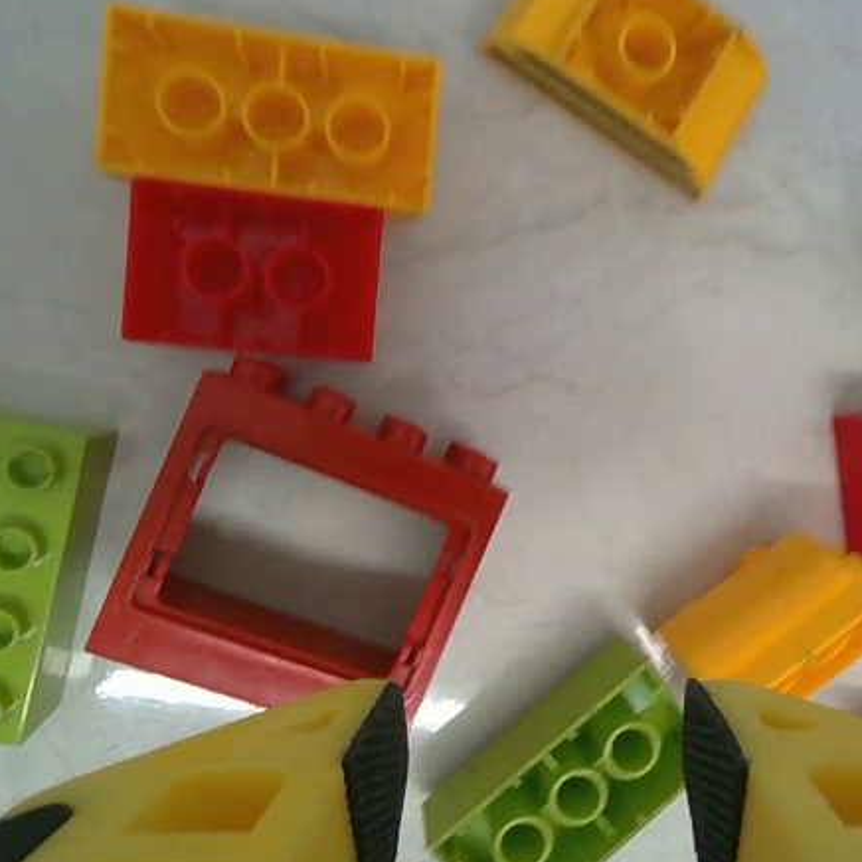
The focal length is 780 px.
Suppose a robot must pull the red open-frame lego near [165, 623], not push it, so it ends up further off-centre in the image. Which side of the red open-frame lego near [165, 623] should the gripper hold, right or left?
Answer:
Left
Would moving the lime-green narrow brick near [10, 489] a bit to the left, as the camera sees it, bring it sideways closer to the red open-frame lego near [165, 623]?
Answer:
No
